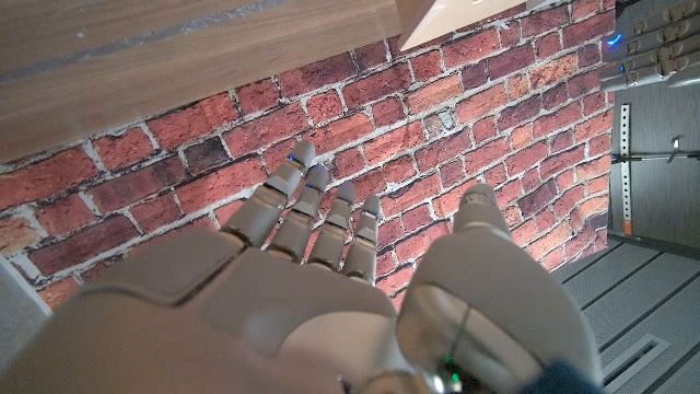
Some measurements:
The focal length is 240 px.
Q: What distance is pixel 446,24 from the camera at in mm?
A: Around 232 mm.
Q: Find the real distance, not the image one, between pixel 433,204 and pixel 631,211. I need it in mm.
A: They're about 2161 mm apart.
Q: By what amount is pixel 615,212 deeper than pixel 630,143 in mm?
A: Just about 266 mm.
Q: Out of pixel 631,211 and pixel 172,94, which one is the farther away?
A: I'd go with pixel 631,211.
Q: depth of pixel 245,176
I need it in mm.
A: Somewhere near 562 mm.
Q: what depth is pixel 433,204 at
I need it in mm.
A: It's about 700 mm away.
Q: Work out how far pixel 172,94 is from pixel 245,176. I need it in mm.
A: 191 mm
Q: How distant is pixel 615,212 from pixel 446,24 in mm?
A: They're about 2581 mm apart.
